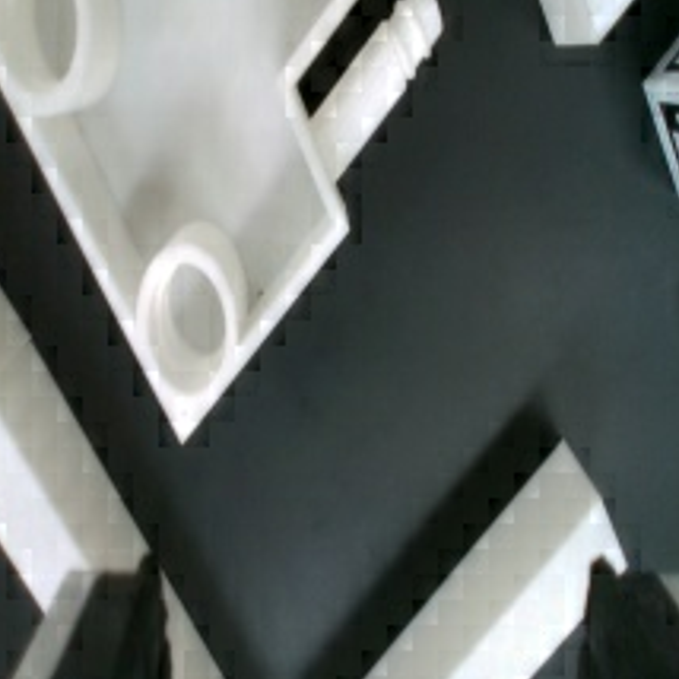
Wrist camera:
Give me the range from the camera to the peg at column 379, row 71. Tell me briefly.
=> I'd estimate 16.5 centimeters.
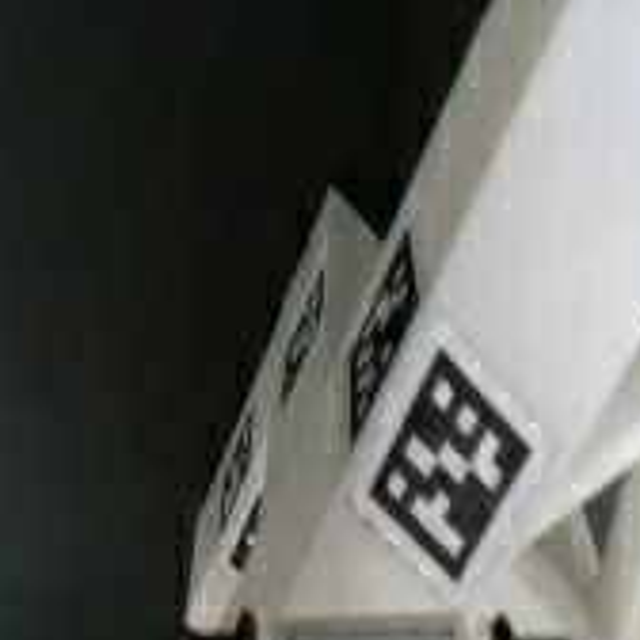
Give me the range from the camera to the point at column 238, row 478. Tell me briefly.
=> I'd estimate 20.3 centimeters.
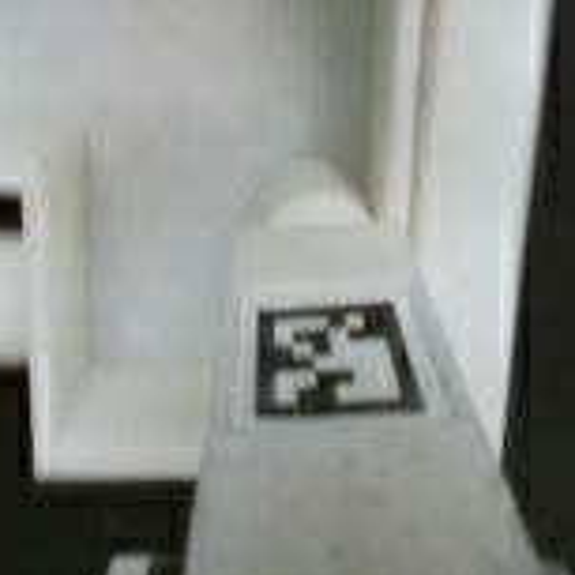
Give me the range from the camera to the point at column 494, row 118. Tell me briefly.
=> I'd estimate 11.0 centimeters.
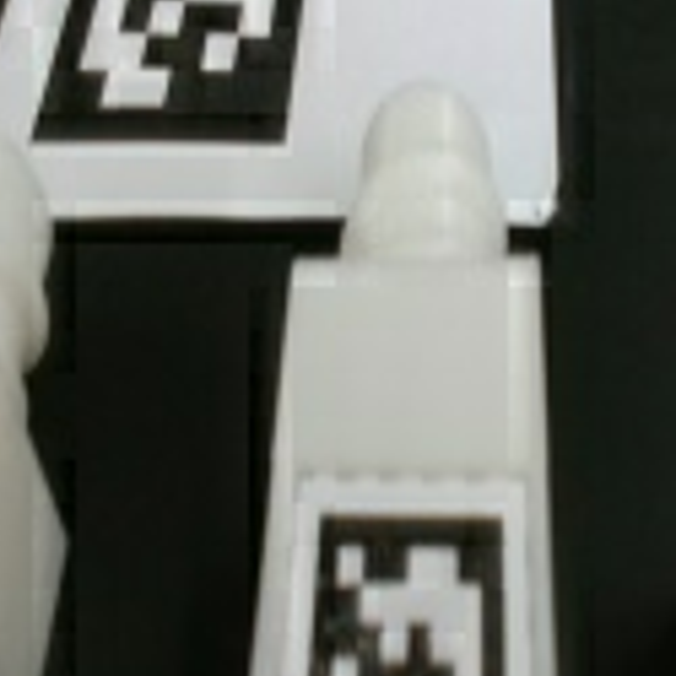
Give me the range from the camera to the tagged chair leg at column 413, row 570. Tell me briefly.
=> I'd estimate 8.8 centimeters.
